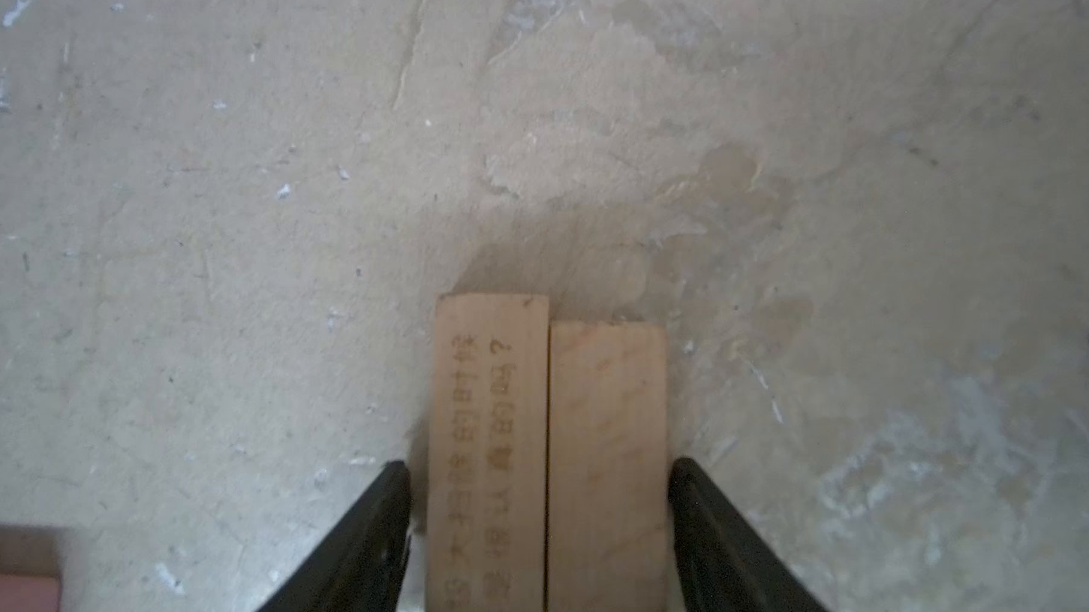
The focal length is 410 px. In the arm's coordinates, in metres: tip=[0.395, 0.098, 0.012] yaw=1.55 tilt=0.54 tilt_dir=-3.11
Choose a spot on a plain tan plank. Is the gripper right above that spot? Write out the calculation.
Plain tan plank: at (608, 360)
Where the gripper would land: (533, 486)
Gap right in the picture ≈ 0.016 m
Gap up in the picture ≈ 0.029 m
Picture right, in the arm's axes = (cos(yaw), sin(yaw)) = (cos(1.55), sin(1.55)) = (0.021, 1.000)
Picture up, in the arm's axes = (-sin(yaw), cos(yaw)) = (-1.000, 0.021)
Move = gap right * picture right + gap up * picture up = 0.016 * (0.021, 1.000) + 0.029 * (-1.000, 0.021) = (-0.029, 0.017) m
New position = tip + move = (0.395, 0.098) + (-0.029, 0.017) = (0.366, 0.115) m
Length of the move = sqrt((-0.029)^2 + 0.017^2) = 0.034 m
Lined up (within 0.02 m)? 0.034 >= 0.02, so no
